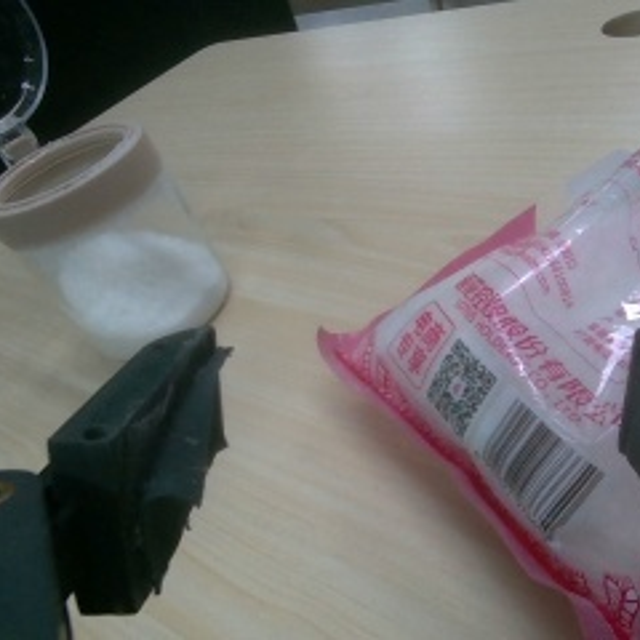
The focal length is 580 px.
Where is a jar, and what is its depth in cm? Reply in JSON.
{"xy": [84, 206], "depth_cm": 23.6}
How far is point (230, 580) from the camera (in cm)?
19.2
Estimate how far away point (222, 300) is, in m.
0.305
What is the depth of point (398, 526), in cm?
18.7
